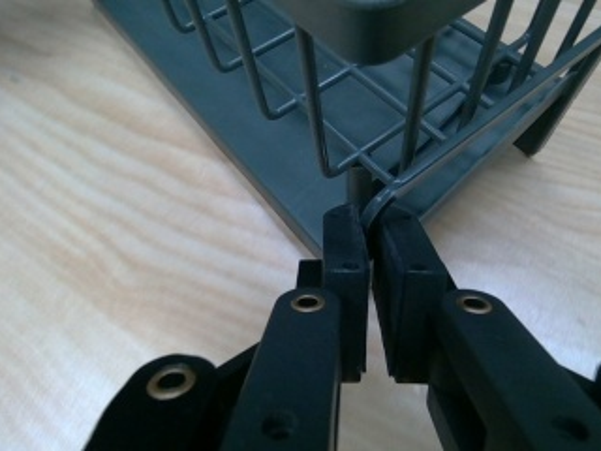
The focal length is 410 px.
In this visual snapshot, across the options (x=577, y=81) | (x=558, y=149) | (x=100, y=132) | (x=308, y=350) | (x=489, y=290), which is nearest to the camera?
(x=308, y=350)

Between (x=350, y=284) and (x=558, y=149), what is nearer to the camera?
(x=350, y=284)

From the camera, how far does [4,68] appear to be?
0.22 m

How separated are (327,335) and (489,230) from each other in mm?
103

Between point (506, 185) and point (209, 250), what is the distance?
0.12 metres

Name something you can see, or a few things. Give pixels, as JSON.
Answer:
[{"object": "wire rack", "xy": [312, 121]}]

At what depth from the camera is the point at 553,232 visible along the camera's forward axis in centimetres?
13.9

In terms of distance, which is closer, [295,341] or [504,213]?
[295,341]

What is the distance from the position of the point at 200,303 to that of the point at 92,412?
0.148 ft

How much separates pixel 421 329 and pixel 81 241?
138 mm

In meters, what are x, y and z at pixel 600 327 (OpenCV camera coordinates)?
(0.095, 0.033, 0.122)

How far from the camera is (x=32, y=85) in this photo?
8.29 inches

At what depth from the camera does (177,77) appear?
18.7 cm

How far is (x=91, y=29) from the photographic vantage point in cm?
22.8

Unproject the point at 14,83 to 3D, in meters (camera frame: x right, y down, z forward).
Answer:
(-0.141, -0.070, 0.213)

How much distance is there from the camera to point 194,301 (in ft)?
0.47

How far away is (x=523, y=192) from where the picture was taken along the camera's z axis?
14.8cm

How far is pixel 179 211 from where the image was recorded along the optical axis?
0.16m
